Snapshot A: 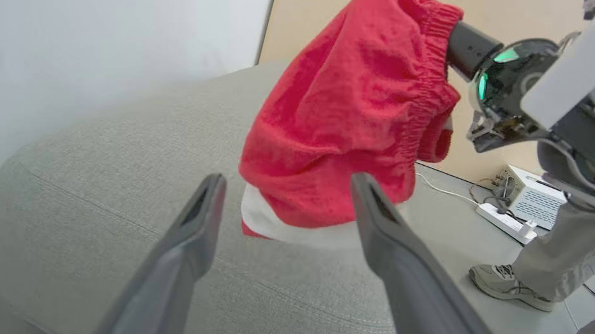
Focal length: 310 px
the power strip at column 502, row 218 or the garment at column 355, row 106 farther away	The power strip.
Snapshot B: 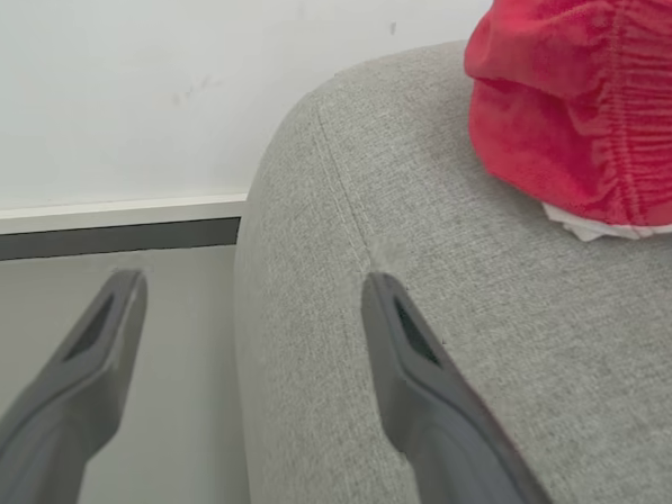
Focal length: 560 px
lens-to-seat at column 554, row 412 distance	13.8 centimetres.
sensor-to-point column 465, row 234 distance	18.0 centimetres.
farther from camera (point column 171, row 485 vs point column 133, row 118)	Point column 133, row 118.
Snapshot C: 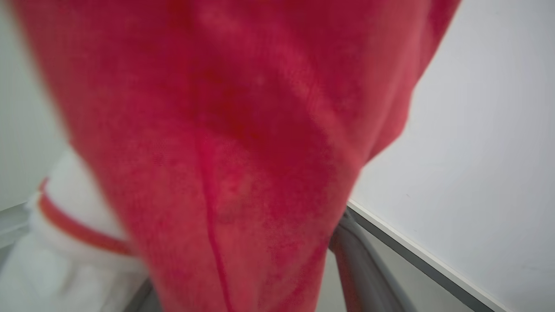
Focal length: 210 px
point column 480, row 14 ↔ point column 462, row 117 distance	18.4 centimetres.
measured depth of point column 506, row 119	37.2 centimetres.
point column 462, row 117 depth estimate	42.1 centimetres.
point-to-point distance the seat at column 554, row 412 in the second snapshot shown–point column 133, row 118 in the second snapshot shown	48.9 centimetres.
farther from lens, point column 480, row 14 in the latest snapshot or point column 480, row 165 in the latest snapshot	Point column 480, row 165 in the latest snapshot.
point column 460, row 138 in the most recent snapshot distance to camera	43.9 centimetres.
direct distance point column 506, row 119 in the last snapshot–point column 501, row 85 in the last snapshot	6.5 centimetres.
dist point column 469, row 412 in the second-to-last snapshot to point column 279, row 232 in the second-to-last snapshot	16.8 centimetres.
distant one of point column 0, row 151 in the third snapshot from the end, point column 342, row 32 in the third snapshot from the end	Point column 0, row 151 in the third snapshot from the end.
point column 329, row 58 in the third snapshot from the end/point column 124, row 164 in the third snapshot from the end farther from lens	Point column 124, row 164 in the third snapshot from the end.
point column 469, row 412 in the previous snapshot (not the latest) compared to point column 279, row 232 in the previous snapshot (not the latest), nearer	Point column 469, row 412 in the previous snapshot (not the latest).
